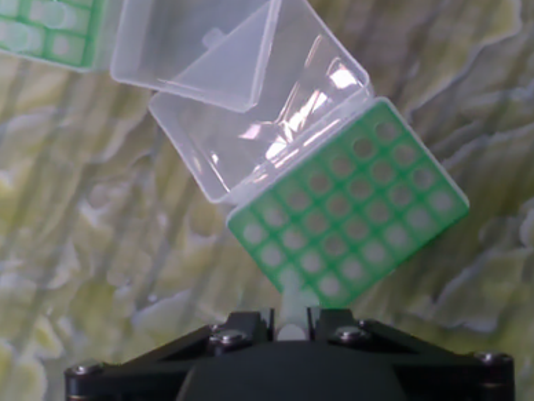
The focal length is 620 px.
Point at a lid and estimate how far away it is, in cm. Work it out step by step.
Location: (240, 148)
Edges: (186, 162), (337, 39)
Span in the image = sqrt((337 - 186)^2 + (162 - 39)^2) = 195 px
Real span ≈ 15.0 cm
Depth = focal length * real span / span in the image = 620 * 15.0 / 195 = 47.7 cm
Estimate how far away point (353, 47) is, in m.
0.50
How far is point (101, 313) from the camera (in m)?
0.53
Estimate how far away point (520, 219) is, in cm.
51.0
